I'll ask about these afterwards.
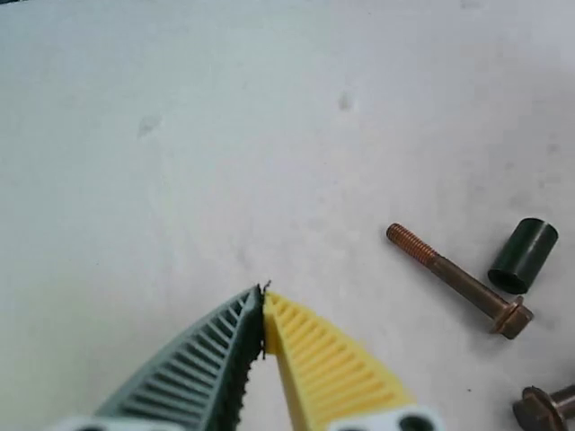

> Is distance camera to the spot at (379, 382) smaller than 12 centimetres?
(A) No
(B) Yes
(B)
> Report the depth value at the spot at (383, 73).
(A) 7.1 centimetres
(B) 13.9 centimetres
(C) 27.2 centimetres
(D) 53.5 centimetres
(C)
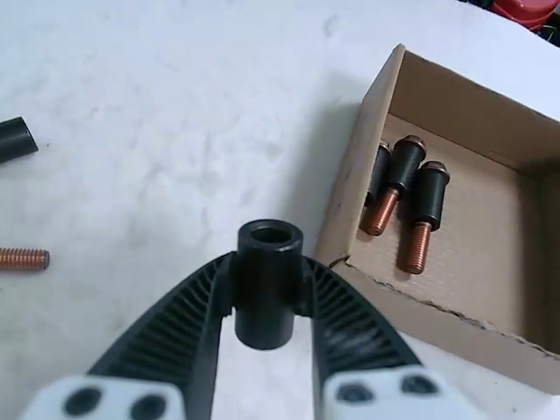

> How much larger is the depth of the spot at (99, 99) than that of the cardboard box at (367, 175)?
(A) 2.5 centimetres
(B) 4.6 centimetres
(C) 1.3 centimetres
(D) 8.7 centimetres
(B)
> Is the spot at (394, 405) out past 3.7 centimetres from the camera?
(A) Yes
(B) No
(A)
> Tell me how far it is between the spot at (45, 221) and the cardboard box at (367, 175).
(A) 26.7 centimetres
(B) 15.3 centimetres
(B)
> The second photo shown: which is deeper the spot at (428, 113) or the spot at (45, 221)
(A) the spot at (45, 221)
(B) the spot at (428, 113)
(B)
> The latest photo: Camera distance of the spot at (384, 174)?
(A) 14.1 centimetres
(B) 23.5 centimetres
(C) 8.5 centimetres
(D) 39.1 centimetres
(B)
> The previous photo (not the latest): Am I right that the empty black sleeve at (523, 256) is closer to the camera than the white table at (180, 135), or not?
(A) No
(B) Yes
(B)
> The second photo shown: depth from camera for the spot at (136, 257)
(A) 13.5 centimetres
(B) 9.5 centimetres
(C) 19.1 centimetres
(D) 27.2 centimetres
(C)
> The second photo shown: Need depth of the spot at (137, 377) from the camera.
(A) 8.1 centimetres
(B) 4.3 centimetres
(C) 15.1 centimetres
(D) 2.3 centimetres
(A)
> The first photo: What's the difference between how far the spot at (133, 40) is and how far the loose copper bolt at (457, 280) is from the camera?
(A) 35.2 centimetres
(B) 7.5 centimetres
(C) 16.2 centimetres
(C)
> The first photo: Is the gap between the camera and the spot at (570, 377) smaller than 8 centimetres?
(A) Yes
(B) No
(B)
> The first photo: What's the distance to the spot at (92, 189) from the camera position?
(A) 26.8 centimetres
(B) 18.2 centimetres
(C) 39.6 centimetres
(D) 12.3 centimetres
(A)
